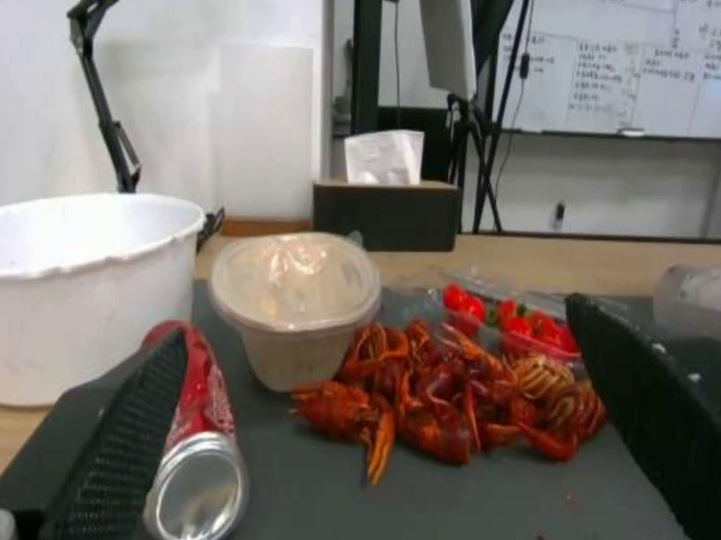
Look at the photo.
The estimated depth of the surface at (449, 270) from the camera is 66.8 centimeters.
The surface at (53, 71) has a depth from the camera of 75.2 centimeters.
Measured from the camera, the farther of the surface at (670, 116) and the surface at (228, 428) is the surface at (670, 116).
The distance from the camera to the surface at (718, 428) is 7.9 centimeters.
Measured in 3D, the distance from the surface at (685, 144) to the surface at (449, 270) is 288.3 centimeters.
The camera is separated from the surface at (574, 212) by 287.7 centimeters.
The camera depth at the surface at (685, 144) is 284.0 centimeters.
